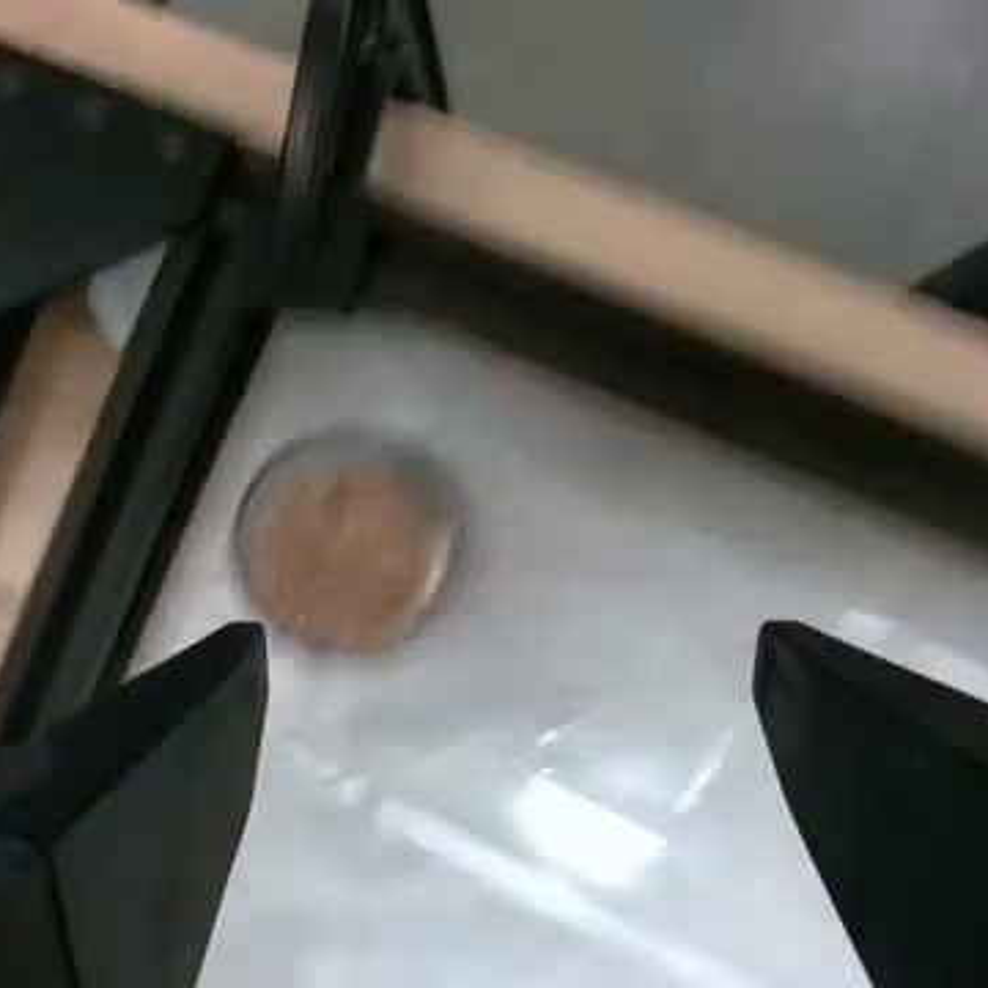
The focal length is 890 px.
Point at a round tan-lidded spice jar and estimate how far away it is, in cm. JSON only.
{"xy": [349, 520], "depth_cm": 13.8}
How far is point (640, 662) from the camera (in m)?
0.191
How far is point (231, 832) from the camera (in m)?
0.093
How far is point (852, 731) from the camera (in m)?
0.085
